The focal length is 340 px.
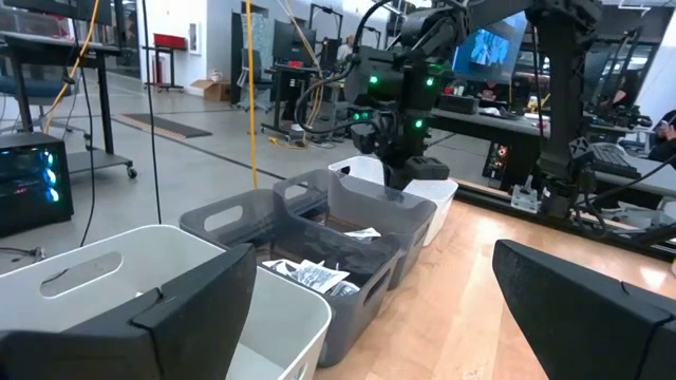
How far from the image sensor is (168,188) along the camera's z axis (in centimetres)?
213.5

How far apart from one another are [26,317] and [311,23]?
4.133 m

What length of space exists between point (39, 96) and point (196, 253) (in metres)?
2.542

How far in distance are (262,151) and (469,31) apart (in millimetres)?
2804

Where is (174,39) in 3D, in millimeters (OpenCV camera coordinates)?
(-2205, -2046, 4501)

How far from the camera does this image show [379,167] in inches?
23.80

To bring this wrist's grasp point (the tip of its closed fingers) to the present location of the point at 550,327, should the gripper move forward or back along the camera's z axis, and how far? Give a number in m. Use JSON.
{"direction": "back", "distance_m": 0.028}

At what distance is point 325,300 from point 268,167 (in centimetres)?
256.6

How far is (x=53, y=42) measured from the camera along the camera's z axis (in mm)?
1733

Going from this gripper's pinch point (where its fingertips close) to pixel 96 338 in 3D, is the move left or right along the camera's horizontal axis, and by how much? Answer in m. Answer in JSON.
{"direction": "left", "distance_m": 0.045}

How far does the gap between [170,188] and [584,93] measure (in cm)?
216.0

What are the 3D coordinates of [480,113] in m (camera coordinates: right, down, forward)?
(0.465, -0.268, 1.140)

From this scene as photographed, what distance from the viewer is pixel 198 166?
2577 millimetres

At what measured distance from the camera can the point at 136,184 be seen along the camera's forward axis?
85.44 inches

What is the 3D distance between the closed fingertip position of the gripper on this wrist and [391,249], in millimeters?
255

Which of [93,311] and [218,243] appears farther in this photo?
[218,243]

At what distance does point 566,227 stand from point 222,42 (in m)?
4.858

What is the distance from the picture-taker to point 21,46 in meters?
1.701

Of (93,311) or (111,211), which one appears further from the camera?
(111,211)

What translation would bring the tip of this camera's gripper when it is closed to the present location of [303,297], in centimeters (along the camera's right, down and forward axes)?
(-3.6, 5.4, 13.2)

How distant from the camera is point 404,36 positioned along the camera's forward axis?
1.439 ft

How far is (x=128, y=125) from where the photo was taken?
11.004 ft

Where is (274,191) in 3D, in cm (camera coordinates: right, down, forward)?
(-8.2, -0.2, 42.1)

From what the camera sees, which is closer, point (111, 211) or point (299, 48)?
point (111, 211)

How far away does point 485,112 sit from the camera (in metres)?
1.154

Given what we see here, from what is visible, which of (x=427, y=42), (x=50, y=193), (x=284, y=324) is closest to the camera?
(x=284, y=324)

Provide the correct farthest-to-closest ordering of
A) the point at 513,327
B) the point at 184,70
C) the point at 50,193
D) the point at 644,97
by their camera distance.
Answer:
1. the point at 184,70
2. the point at 644,97
3. the point at 50,193
4. the point at 513,327
